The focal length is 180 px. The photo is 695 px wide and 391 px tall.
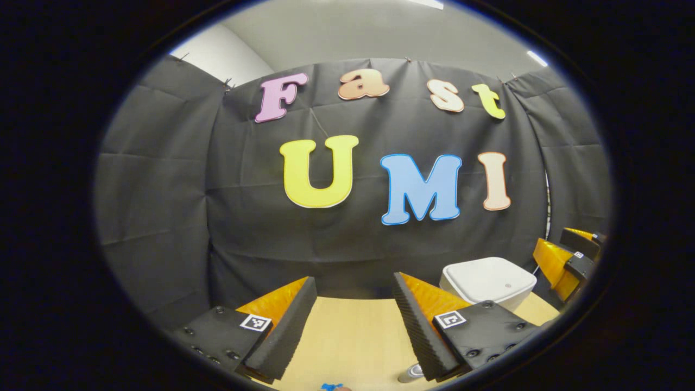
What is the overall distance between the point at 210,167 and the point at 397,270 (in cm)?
115.0

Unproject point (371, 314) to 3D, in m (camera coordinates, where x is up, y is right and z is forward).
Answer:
(-0.504, 0.084, 0.536)

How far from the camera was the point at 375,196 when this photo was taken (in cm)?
67.6

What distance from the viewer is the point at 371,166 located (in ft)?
2.207

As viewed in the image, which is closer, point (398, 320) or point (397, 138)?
point (398, 320)

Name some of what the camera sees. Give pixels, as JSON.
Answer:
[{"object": "blue scrap", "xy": [328, 387]}, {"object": "pop can", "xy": [410, 372]}, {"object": "desk", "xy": [347, 336]}]

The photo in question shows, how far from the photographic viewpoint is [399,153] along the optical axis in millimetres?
642

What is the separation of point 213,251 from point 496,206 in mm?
1529

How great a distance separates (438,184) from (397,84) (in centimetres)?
57.2

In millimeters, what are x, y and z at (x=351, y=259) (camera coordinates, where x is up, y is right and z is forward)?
(-285, 7, 706)

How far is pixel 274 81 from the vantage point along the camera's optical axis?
679mm

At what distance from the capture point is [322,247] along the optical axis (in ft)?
2.335

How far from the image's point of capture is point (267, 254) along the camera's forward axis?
73.1 centimetres

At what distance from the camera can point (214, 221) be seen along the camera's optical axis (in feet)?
2.446

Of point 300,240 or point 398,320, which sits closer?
point 398,320

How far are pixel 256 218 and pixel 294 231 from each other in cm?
20.8

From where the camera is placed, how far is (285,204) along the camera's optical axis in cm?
72.9

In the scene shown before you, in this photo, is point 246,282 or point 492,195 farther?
point 246,282
